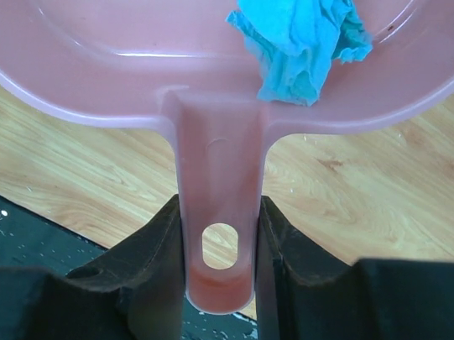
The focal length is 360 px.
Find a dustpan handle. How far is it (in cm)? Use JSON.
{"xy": [218, 128], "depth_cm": 10.9}
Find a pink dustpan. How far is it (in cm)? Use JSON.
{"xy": [97, 32], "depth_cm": 11.6}
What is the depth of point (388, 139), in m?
0.32
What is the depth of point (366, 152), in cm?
32.3
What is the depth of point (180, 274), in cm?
11.3
